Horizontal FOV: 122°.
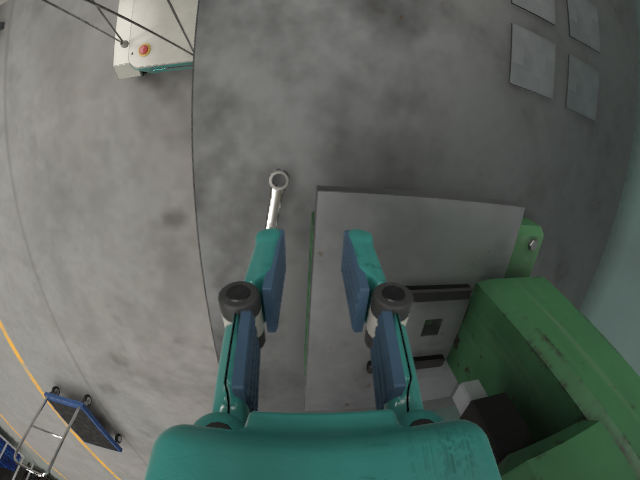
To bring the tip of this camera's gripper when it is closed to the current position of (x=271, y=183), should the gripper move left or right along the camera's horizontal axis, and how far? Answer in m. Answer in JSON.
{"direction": "left", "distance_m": 0.047}

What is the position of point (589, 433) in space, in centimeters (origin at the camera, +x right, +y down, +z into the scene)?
(16.9, 12.1, 10.4)

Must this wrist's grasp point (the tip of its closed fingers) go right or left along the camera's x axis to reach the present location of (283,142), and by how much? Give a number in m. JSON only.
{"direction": "left", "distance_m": 0.034}

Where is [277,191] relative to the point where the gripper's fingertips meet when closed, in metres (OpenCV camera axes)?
(-0.041, -0.063, 0.169)

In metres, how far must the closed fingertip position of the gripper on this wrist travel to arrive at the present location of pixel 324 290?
0.15

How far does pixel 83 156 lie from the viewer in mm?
1022

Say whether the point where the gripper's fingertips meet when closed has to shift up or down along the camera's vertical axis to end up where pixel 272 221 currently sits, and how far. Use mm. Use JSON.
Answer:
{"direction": "up", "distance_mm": 33}

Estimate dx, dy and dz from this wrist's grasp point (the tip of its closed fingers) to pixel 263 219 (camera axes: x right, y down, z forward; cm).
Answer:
(-5.9, -3.5, 18.7)

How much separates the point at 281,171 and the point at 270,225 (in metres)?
0.06

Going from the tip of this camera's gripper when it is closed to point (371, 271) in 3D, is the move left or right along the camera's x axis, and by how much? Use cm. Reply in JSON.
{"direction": "right", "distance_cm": 2.2}

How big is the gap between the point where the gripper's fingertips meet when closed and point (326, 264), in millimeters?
137

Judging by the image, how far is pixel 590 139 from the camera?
30.6 centimetres

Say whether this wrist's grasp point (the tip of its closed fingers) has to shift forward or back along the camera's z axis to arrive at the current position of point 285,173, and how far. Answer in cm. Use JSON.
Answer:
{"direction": "forward", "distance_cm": 15.9}

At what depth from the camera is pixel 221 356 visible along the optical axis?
8.7 cm

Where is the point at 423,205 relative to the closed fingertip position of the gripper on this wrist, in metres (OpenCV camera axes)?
(0.095, -0.043, 0.120)

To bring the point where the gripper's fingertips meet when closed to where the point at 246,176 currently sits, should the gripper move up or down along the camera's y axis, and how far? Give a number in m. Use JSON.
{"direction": "up", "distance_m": 0.079}

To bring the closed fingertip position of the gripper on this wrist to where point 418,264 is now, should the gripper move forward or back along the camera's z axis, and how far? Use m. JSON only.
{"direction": "forward", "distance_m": 0.145}

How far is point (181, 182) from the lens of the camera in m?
1.13
